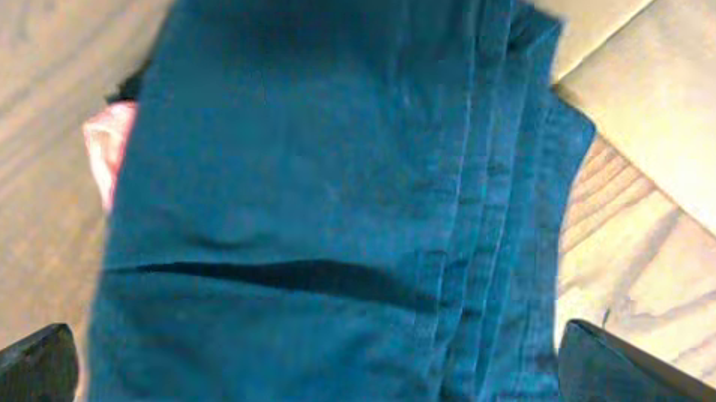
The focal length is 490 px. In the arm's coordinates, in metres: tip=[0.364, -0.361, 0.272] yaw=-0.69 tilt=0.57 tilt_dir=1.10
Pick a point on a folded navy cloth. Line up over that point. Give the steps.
Folded navy cloth: pixel (335, 173)
Going straight down, the gripper lands at: (357, 291)
Offset right in the image: about -0.012 m
Offset up in the image: about 0.062 m
Image right, in the arm's axes = (cos(yaw), sin(yaw)) = (cos(-0.69), sin(-0.69)) = (0.771, -0.637)
Image up, in the arm's axes = (-sin(yaw), cos(yaw)) = (0.637, 0.771)
Move = offset right * image right + offset up * image up = -0.012 * (0.771, -0.637) + 0.062 * (0.637, 0.771) = (0.030, 0.055) m
New position = tip + move = (0.364, -0.361) + (0.030, 0.055) = (0.394, -0.306) m
Distance to move = sqrt(0.030^2 + 0.055^2) = 0.063 m
Lined up already (within 0.02 m)? 0.063 >= 0.02, so no
